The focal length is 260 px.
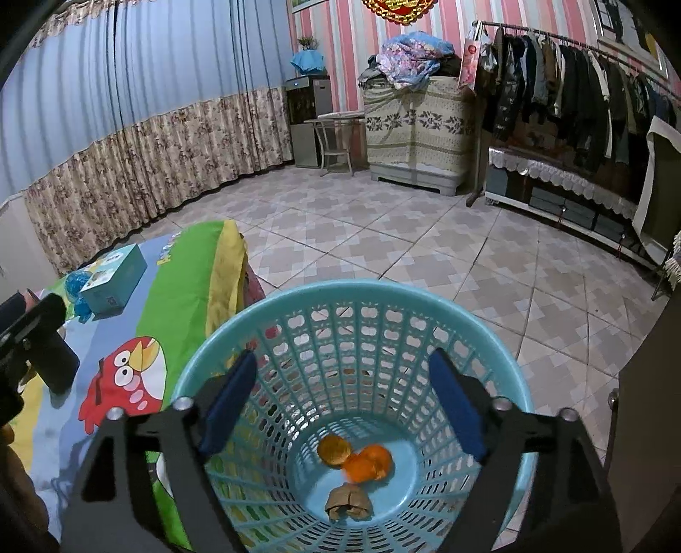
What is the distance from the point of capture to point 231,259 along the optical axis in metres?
0.397

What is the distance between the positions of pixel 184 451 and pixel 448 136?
1878mm

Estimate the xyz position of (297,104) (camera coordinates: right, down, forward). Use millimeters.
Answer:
(-456, -1838, 2277)

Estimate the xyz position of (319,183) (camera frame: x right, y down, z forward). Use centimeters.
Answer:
(-18.6, -81.5, 212.5)

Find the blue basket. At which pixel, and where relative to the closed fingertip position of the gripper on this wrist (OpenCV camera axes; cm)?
(517, 383), offset (11.9, 3.5, 1.0)

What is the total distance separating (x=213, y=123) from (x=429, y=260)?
233.9cm

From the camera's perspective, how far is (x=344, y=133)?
2276mm

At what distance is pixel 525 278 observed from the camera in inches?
37.51

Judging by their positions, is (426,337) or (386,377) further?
(386,377)

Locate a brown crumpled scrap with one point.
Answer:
(347, 506)

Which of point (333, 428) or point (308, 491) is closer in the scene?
point (308, 491)

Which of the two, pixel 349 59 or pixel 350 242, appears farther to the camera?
pixel 349 59

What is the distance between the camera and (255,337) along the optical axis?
218mm

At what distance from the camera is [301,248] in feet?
4.190

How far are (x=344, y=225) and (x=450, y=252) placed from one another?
59.2 cm

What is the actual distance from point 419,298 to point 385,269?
0.886 meters

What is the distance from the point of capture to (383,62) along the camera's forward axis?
1347 millimetres

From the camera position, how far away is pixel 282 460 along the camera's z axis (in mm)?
276

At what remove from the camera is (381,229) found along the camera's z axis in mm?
1368
